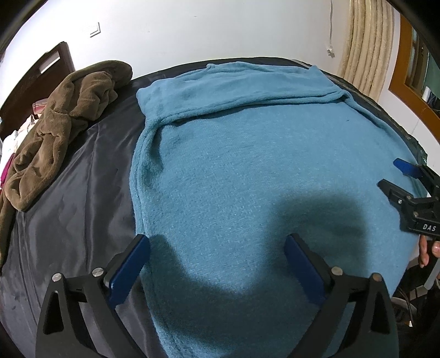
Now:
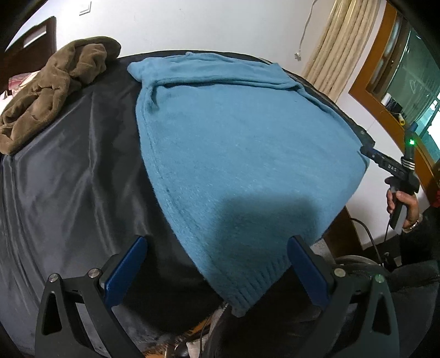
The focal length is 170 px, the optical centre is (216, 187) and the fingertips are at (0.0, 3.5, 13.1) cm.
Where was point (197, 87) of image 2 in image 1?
[218, 120]
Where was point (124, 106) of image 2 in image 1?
[125, 159]
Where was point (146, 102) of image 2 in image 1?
[141, 165]
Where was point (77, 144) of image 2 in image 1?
[74, 217]
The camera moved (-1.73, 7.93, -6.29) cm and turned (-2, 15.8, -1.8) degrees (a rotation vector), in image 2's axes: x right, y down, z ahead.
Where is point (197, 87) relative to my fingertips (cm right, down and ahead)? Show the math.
Match in image 1: (218, 120)
Lens distortion: too large to triangulate
Depth ≈ 25.8 cm
Right of the camera ≈ -3.3 cm
Down from the camera ≈ -17.3 cm
From the fingertips = (right, down, depth) - fingertips = (-3.3, -17.3, 25.8) - (0.0, 3.5, 13.1) = (-3.3, -20.8, 12.7) cm
Between the fingers? no
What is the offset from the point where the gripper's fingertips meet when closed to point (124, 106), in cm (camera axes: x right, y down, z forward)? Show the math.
Match in image 1: (125, 159)
Lens distortion: too large to triangulate
Depth ≈ 20.8 cm
Right of the camera ≈ -13.9 cm
Down from the camera ≈ -12.3 cm
From the fingertips = (right, down, depth) - fingertips = (-13.9, -12.3, 20.8) - (0.0, 3.5, 13.1) = (-13.9, -15.8, 7.7) cm
Between the fingers? no
